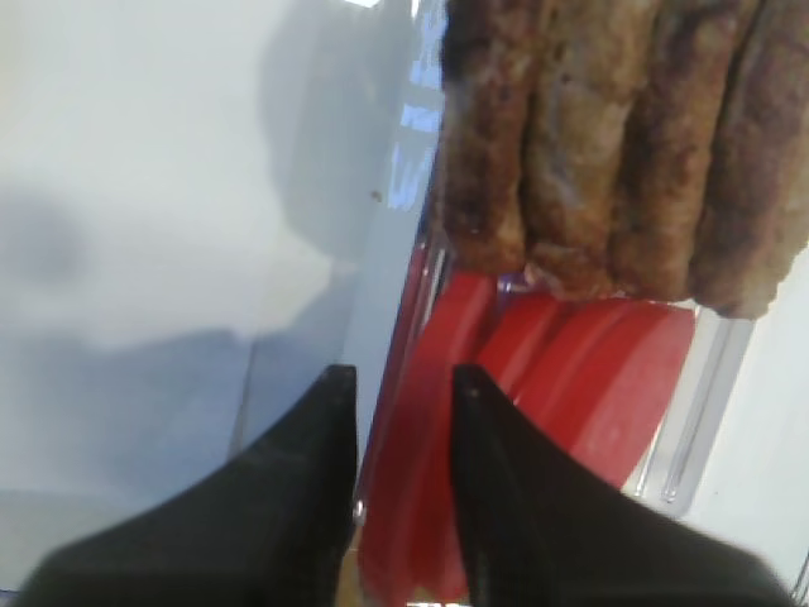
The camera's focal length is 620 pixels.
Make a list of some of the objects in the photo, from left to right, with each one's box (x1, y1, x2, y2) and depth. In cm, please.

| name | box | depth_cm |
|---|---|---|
| clear plastic tray | [344, 0, 809, 596] | 22.2 |
| red pepper slice | [358, 272, 497, 607] | 12.5 |
| brown grilled sausage | [434, 0, 552, 273] | 9.4 |
| brown grilled sausage | [523, 0, 660, 300] | 10.0 |
| red pepper slice | [542, 304, 695, 487] | 14.6 |
| brown grilled sausage | [611, 0, 757, 301] | 11.1 |
| brown grilled sausage | [689, 0, 809, 319] | 12.9 |

